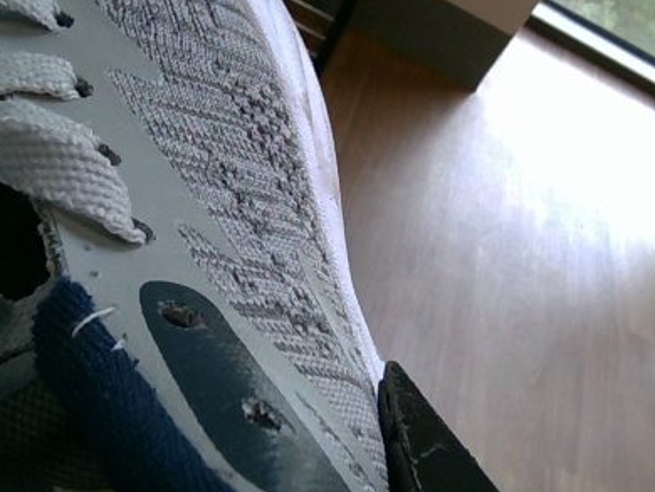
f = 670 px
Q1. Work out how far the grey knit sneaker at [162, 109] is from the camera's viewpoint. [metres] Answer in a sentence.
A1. The estimated depth of the grey knit sneaker at [162, 109] from the camera is 0.093 metres.

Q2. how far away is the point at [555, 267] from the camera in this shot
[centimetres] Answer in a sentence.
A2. Along the camera's viewing axis, the point at [555, 267] is 89.8 centimetres out.

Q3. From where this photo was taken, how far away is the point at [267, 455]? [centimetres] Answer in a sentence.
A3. The z-distance from the camera to the point at [267, 455] is 6.3 centimetres.

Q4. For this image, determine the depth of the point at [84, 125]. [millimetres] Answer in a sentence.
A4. The point at [84, 125] lies at roughly 80 millimetres from the camera.

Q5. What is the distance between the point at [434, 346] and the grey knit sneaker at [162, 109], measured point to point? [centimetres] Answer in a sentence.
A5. The point at [434, 346] and the grey knit sneaker at [162, 109] sit about 67.1 centimetres from each other.

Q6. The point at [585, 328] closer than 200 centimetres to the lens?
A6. yes

